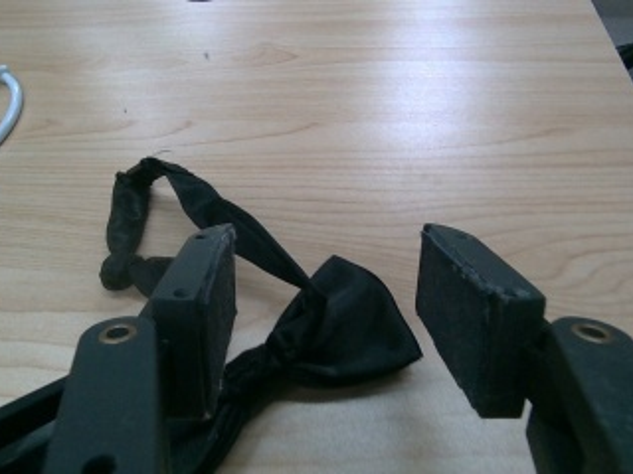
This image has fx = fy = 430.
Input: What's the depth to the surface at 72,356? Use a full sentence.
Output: The depth of the surface at 72,356 is 147 millimeters.
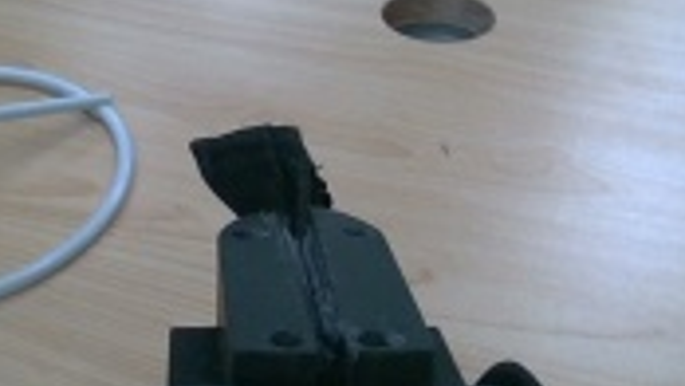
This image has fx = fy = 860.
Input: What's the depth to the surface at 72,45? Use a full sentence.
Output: The depth of the surface at 72,45 is 363 millimeters.
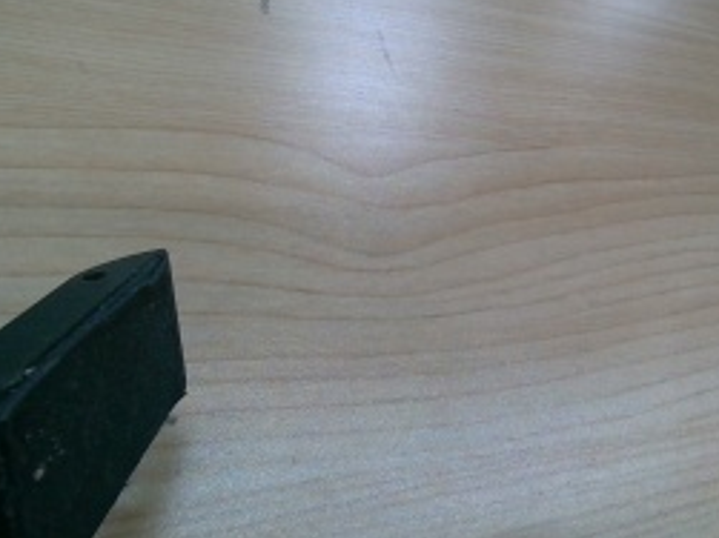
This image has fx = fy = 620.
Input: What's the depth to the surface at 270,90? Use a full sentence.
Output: The depth of the surface at 270,90 is 166 millimeters.
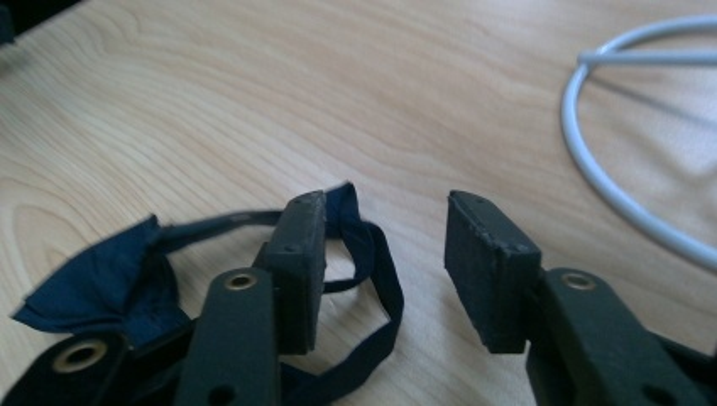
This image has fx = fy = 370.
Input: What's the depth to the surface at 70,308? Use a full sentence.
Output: The depth of the surface at 70,308 is 122 millimeters.
